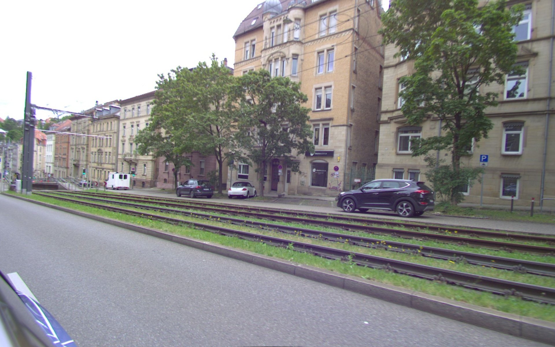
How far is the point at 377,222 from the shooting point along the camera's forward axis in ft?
30.8

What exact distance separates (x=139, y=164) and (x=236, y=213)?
45853mm

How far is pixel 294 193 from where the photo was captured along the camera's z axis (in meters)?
28.0

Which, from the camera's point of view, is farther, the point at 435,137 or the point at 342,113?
the point at 342,113

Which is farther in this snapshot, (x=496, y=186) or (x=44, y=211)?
(x=496, y=186)

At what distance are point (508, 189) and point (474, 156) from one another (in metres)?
2.73

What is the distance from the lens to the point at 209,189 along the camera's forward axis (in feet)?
78.6

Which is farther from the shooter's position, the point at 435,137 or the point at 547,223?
the point at 435,137

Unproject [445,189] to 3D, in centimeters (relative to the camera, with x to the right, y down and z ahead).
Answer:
(708, 67, 1185)

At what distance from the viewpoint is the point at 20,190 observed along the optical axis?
26.6 meters

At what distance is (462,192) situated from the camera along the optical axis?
14.5 metres

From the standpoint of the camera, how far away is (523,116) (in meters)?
17.3

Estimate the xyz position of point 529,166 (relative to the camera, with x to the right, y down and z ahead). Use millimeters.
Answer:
(15144, -375, 17015)

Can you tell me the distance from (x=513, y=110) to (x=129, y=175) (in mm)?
45820

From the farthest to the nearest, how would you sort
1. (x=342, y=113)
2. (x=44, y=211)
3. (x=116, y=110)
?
(x=116, y=110) → (x=342, y=113) → (x=44, y=211)

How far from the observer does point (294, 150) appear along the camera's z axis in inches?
1101

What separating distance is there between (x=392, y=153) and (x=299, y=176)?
8924mm

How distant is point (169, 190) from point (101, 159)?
37026 millimetres

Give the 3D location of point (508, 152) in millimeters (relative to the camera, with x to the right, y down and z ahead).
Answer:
(14552, -1221, 17848)

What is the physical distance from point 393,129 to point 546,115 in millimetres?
8518

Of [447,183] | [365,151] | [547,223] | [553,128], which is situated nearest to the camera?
[547,223]

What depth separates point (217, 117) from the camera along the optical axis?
25783mm

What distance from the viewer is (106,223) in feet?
29.9
